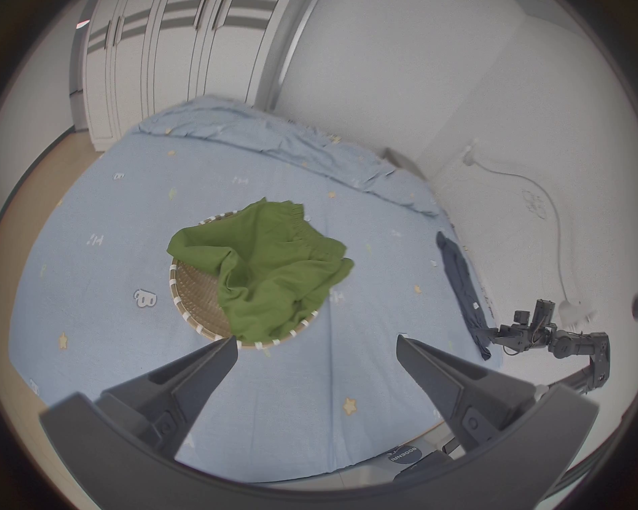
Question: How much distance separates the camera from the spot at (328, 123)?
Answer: 1364 mm.

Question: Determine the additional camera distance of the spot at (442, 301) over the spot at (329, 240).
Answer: 244 mm.

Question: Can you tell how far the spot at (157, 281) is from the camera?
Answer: 260 mm.

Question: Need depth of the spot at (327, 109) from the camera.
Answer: 1254 mm.

